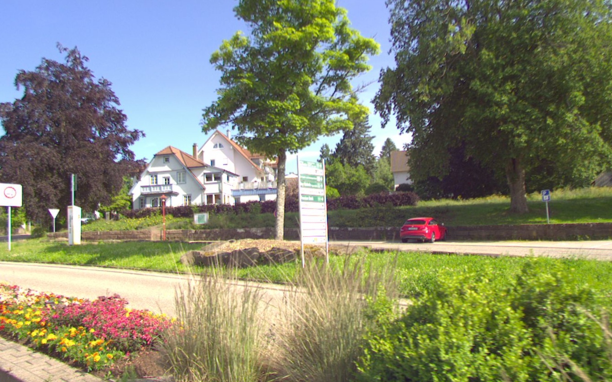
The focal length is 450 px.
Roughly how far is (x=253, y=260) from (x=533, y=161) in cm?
2528

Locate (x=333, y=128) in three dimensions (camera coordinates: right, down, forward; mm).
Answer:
(915, -2057, 15571)

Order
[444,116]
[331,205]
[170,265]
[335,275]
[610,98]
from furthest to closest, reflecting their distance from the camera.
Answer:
[331,205]
[444,116]
[610,98]
[170,265]
[335,275]

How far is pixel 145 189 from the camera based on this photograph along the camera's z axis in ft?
178

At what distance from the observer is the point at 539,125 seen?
2568cm

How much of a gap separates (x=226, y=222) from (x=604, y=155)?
25.5m

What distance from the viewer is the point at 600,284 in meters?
7.67

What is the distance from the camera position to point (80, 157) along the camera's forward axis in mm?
39960

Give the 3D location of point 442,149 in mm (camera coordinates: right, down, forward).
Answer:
(9242, -2733, 31584)

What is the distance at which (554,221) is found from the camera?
2751cm

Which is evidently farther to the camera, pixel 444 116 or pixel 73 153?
pixel 73 153

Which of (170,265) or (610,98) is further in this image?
(610,98)

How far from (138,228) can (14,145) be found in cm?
1517

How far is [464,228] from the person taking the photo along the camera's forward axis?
28.9 meters

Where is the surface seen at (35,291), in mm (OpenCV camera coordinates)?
(-6112, 2205, 9915)

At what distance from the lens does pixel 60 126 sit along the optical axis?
42.5 m

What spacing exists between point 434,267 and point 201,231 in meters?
28.4

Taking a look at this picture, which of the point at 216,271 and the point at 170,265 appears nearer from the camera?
the point at 216,271

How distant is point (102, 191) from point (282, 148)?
108 feet

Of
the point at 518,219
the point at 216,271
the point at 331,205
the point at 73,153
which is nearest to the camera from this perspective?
the point at 216,271

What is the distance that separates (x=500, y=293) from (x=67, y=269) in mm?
13785

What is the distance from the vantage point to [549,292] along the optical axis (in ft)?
23.7

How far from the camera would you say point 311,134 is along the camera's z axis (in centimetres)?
1643
